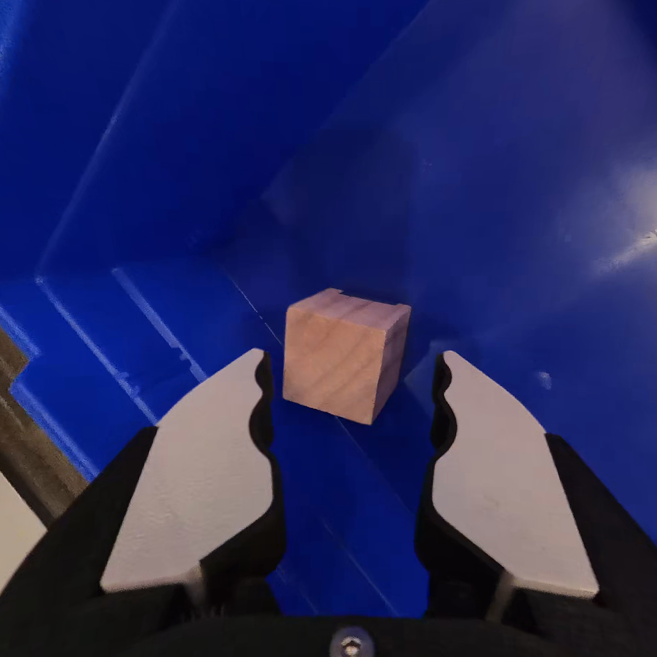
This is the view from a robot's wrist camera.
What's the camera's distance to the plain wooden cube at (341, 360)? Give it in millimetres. 141
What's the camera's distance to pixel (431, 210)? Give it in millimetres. 154
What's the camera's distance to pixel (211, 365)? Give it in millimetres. 164
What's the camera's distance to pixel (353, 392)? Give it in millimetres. 143
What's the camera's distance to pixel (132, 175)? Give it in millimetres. 126
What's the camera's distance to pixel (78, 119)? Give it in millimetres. 103
